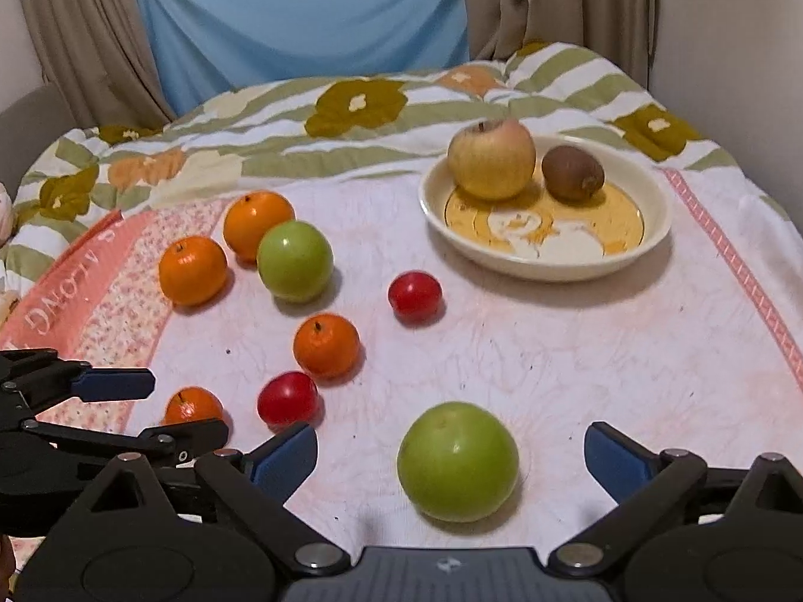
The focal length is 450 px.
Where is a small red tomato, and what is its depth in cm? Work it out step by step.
Pixel: (412, 292)
Edges: (388, 296), (441, 296)
Size in pixels = 441 − 388 = 53 px
True size ≈ 3.2 cm
Distance = focal length × true size ÷ size in pixels = 450 × 3.2 ÷ 53 = 27.2 cm
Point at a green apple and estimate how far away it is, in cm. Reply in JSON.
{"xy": [458, 461], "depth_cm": 17.0}
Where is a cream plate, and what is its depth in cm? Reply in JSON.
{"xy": [637, 182], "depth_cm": 34.2}
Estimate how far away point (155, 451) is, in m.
0.142
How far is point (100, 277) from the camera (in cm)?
34.6
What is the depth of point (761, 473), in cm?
7.0
